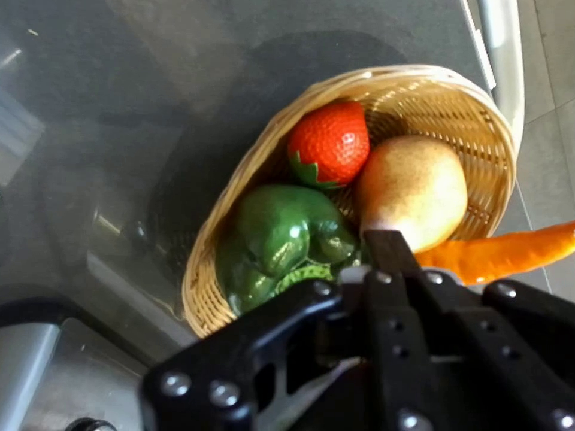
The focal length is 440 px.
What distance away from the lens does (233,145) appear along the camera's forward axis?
0.268 m

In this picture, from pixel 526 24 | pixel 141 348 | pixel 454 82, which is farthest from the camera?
pixel 526 24

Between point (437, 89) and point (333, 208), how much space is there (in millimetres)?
77

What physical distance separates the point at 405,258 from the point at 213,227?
0.396ft

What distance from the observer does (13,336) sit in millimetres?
284

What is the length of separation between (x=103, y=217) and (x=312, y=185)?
146 millimetres

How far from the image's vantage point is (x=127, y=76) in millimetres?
237

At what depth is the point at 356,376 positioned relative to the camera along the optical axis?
92mm

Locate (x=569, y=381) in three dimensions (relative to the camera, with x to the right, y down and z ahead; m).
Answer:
(0.067, 0.039, 0.101)

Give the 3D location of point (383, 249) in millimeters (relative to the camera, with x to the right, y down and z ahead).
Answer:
(33, 12, 149)

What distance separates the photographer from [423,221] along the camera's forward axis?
0.207 meters

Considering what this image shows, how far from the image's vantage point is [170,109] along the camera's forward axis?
25.0cm

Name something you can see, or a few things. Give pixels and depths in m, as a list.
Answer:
- shiny green pepper (282, 230): 0.211 m
- red strawberry (332, 142): 0.219 m

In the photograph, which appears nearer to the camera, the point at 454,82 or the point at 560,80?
the point at 454,82

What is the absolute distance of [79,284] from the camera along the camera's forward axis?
0.327m

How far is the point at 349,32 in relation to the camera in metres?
0.232

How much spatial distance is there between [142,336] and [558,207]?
1.639m

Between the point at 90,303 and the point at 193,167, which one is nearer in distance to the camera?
the point at 193,167
